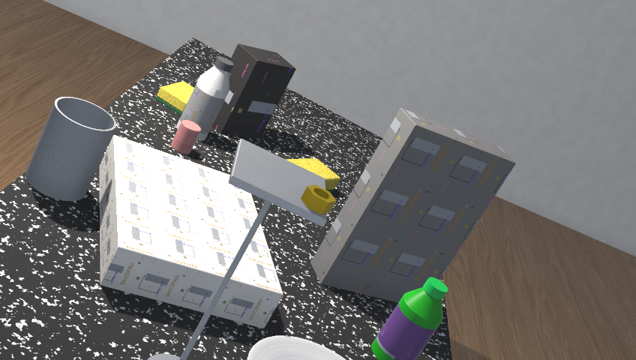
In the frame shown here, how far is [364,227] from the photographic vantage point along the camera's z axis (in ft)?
3.836

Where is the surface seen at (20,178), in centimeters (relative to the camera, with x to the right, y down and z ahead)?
(-37.9, -0.1, 105.1)

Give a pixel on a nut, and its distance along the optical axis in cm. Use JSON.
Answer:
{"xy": [318, 199], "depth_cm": 73.2}

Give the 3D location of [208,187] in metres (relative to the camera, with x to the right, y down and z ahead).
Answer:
(-0.154, 0.010, 1.162)

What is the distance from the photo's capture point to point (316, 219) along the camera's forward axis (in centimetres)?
73.3

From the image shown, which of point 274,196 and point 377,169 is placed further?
point 377,169

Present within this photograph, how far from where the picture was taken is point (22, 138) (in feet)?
8.771

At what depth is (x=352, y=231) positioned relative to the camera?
116.6 cm

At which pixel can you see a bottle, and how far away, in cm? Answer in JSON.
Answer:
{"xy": [411, 323], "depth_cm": 106.6}

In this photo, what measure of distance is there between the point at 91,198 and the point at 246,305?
266 mm

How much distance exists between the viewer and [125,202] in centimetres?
101.2

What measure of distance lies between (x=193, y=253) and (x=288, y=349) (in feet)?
0.530

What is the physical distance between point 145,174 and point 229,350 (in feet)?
0.931

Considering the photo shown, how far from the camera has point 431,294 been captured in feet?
3.493

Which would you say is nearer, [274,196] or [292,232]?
[274,196]

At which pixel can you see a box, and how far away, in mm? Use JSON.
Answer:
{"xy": [410, 208], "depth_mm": 1177}

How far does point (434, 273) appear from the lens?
4.130ft

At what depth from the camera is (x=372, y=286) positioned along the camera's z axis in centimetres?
123.3

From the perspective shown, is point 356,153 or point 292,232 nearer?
point 292,232

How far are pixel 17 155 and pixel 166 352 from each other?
1861 mm
